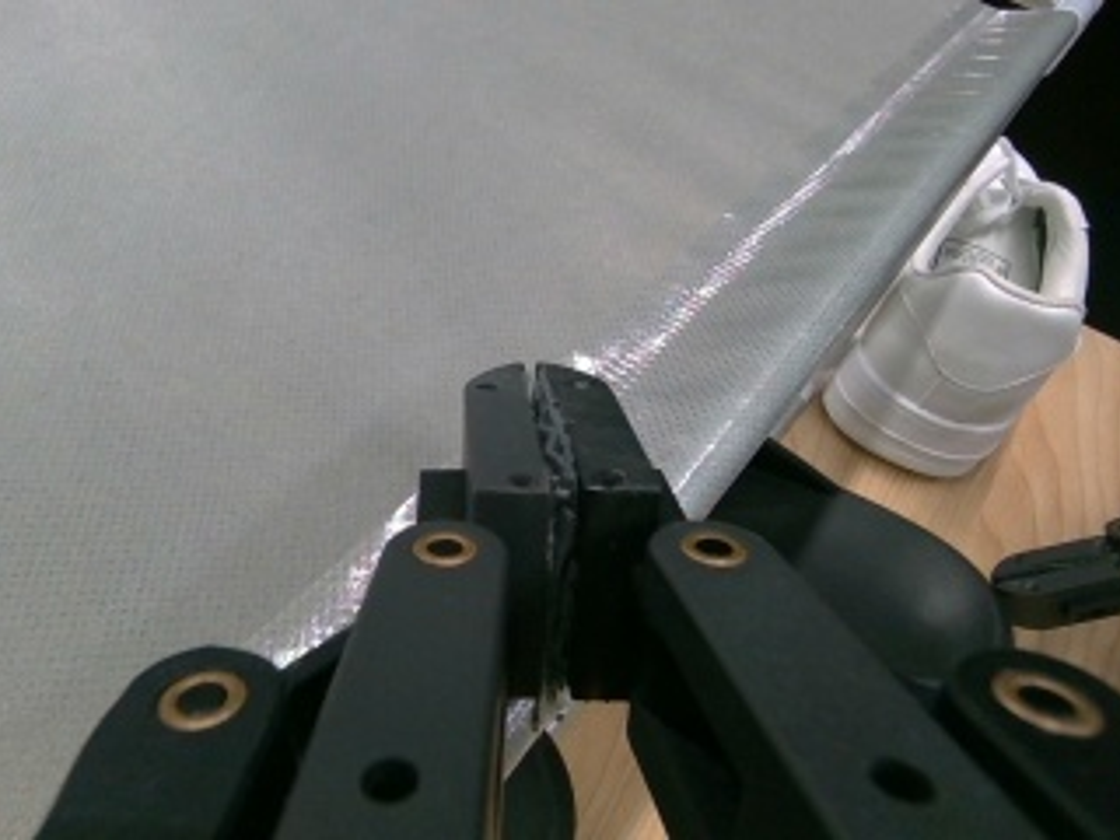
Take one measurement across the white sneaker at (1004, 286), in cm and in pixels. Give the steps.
Actual size: about 15.5 cm
Opposite edges: (879, 454), (1072, 196)
Size in pixels = sqrt((1072 - 879)^2 + (454 - 196)^2) = 322 px
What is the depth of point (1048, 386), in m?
0.42
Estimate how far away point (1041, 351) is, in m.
0.31
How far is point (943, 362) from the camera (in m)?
0.33
